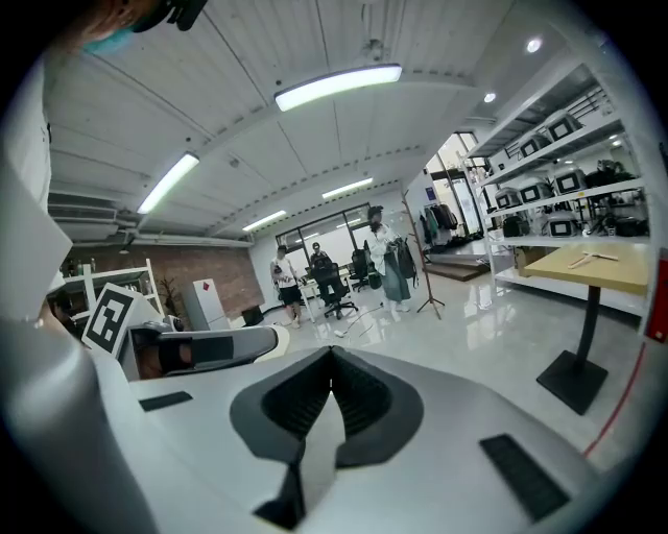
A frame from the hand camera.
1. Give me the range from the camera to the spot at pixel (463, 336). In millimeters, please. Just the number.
1208
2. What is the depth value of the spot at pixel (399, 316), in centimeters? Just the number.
215.3
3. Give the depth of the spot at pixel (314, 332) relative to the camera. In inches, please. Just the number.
100.7
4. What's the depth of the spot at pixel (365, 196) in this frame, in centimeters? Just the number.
445.2
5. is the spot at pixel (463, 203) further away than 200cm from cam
yes
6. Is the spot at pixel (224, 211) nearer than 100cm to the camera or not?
no
